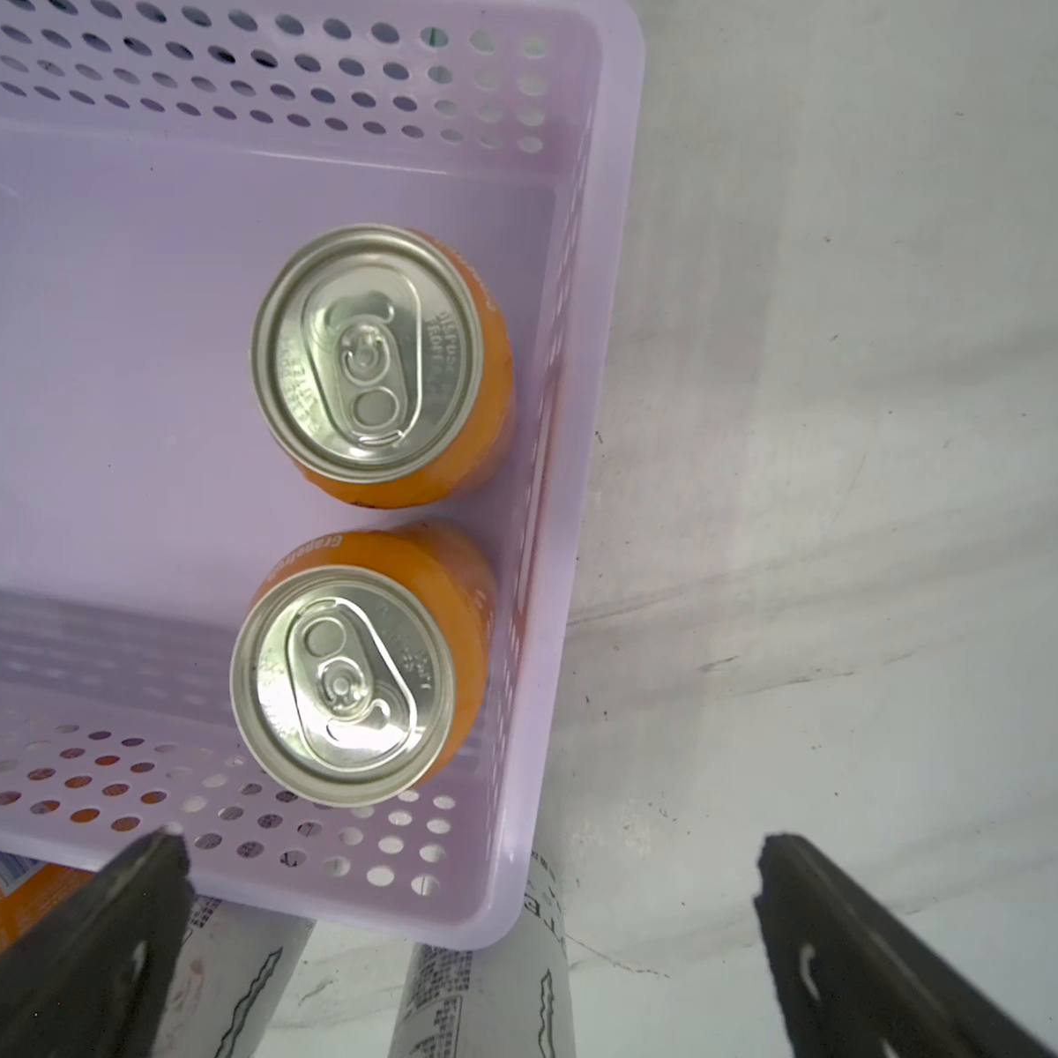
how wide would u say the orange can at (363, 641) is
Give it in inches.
roughly 2.4 in
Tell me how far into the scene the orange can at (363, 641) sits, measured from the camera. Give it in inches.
I'd say 5.5 in.
